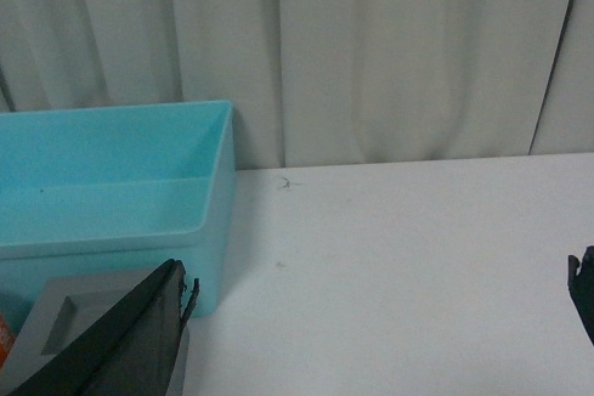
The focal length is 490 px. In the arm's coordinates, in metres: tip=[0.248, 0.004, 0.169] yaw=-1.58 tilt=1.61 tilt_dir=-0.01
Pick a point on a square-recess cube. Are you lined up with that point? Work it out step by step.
Square-recess cube: at (84, 314)
Where the gripper would land if lowered straight down: below the image
Error right in the image ≈ -0.183 m
Error up in the image ≈ 0.171 m
Image right, in the arm's axes = (cos(yaw), sin(yaw)) = (cos(-1.58), sin(-1.58)) = (-0.009, -1.000)
Image up, in the arm's axes = (-sin(yaw), cos(yaw)) = (1.000, -0.009)
Move = error right × image right + error up × image up = -0.183 × (-0.009, -1.000) + 0.171 × (1.000, -0.009) = (0.173, 0.181) m
Goal = tip + move = (0.248, 0.004) + (0.173, 0.181) = (0.421, 0.185) m
Distance to move = √(0.173² + 0.181²) = 0.250 m
Lined up (within 0.02 m)? 0.250 ≥ 0.02, so no
